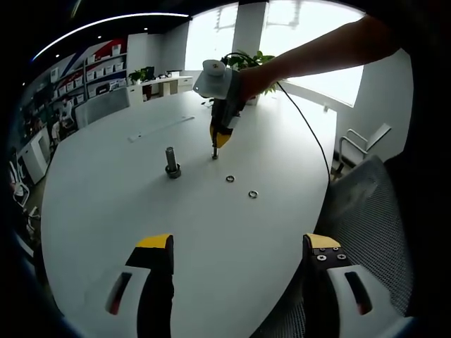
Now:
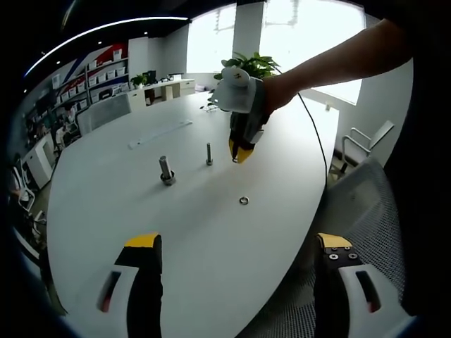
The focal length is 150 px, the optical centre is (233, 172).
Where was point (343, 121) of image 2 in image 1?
[341, 123]
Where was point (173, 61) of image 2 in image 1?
[171, 58]
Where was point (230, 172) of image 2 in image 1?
[235, 166]
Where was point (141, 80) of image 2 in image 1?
[139, 76]
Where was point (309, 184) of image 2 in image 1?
[313, 180]
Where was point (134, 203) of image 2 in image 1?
[137, 196]
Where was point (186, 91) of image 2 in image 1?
[184, 88]
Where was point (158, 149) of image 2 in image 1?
[160, 142]
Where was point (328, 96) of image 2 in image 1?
[325, 96]
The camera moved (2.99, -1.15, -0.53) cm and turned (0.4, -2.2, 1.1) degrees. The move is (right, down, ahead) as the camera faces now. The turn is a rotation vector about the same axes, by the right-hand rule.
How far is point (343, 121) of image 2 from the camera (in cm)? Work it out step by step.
In image 1: (341, 123)
Lens distortion: too large to triangulate
Estimated depth ≈ 191.1 cm
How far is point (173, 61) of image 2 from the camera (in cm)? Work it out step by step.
In image 1: (171, 58)
Lens distortion: too large to triangulate
Estimated depth ≈ 336.9 cm
